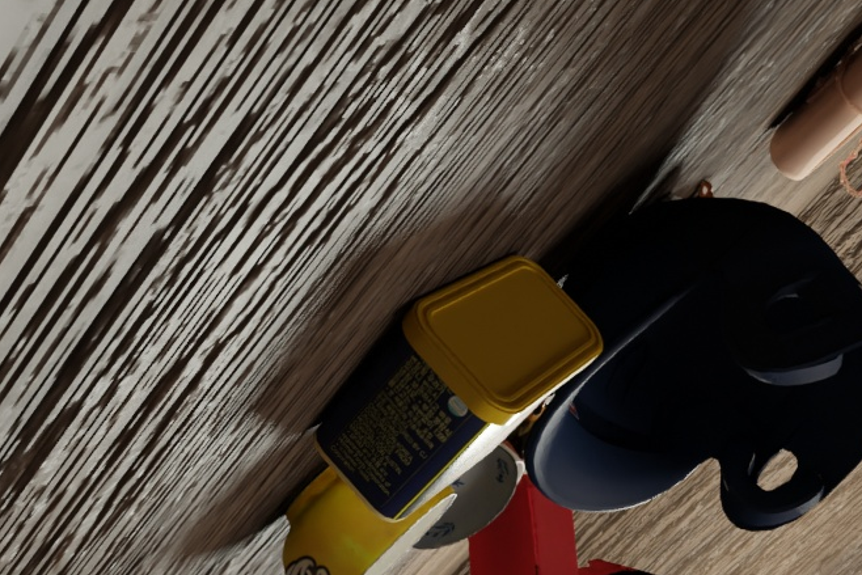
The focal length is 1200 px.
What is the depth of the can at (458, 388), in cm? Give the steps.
Edges: (341, 477), (558, 284)
True size ≈ 15.8 cm
Size in pixels = √((558 − 341)² + (477 − 284)²) = 290 px
Depth = focal length × true size / size in pixels = 1200 × 15.8 / 290 = 65.4 cm
